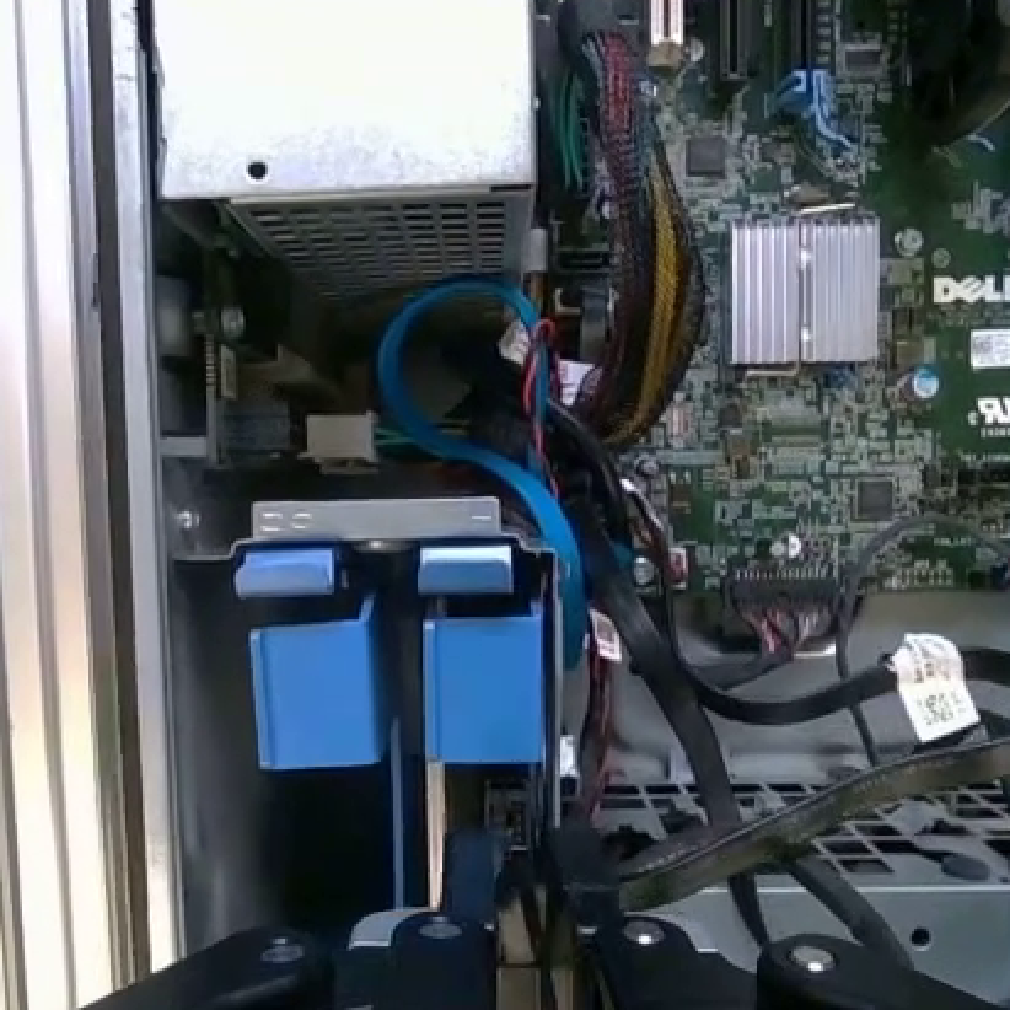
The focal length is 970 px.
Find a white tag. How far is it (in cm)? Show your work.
Location: (935, 686)
Edge pixels: (898, 695), (964, 675)
Size in pixels = √((964 - 898)² + (695 - 675)²) = 69 px
Actual size ≈ 1.4 cm
Distance = focal length · actual size / size in pixels = 970 · 1.4 / 69 = 19.7 cm
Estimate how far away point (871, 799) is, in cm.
16.9
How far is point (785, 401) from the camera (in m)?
0.30
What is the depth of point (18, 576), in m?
0.34
